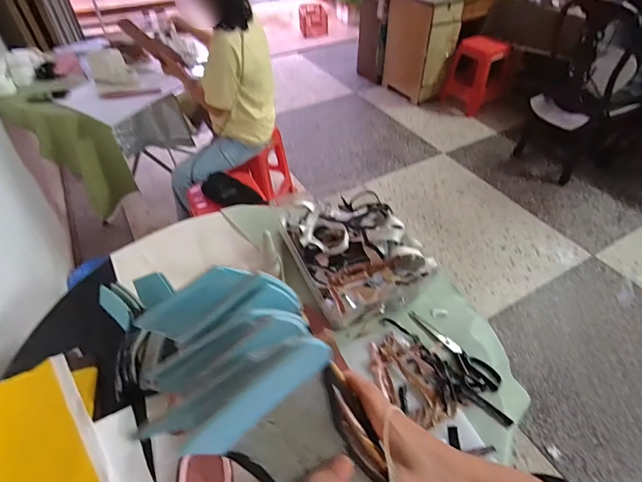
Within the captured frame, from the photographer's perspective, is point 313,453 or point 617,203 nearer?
point 313,453

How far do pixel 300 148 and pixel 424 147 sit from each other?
0.803 metres

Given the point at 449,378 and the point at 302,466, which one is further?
the point at 449,378

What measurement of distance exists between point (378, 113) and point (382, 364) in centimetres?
239.7

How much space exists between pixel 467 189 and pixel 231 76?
1.407m

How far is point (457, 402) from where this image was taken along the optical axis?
2.256 ft

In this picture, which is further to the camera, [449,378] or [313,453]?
[449,378]

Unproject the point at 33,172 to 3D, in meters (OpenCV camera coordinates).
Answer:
(-1.327, -0.315, 1.747)

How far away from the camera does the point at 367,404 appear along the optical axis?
0.328 meters

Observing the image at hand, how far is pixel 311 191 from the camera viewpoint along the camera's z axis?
222.3 cm

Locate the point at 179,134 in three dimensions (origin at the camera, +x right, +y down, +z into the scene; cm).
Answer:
(-62.2, -47.0, 166.8)

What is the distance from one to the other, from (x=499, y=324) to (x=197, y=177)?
140.5 centimetres

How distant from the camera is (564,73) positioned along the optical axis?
2.051 meters

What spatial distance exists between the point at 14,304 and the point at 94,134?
2.553 feet

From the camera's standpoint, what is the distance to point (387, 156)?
240.3cm

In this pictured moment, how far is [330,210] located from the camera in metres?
0.973

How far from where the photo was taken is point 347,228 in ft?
2.958

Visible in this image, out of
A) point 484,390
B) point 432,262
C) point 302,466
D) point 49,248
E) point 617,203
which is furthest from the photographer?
point 617,203

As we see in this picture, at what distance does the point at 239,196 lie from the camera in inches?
57.57

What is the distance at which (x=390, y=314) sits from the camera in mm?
824

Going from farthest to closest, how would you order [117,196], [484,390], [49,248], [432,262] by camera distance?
[117,196] > [49,248] > [432,262] > [484,390]

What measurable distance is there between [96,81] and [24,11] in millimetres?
946

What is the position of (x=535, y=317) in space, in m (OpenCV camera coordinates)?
(0.927, 0.328, 1.634)
